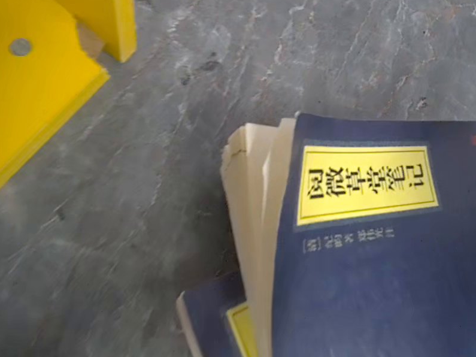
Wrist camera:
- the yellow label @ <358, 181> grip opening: 0.03 metres
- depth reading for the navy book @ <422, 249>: 0.19 metres
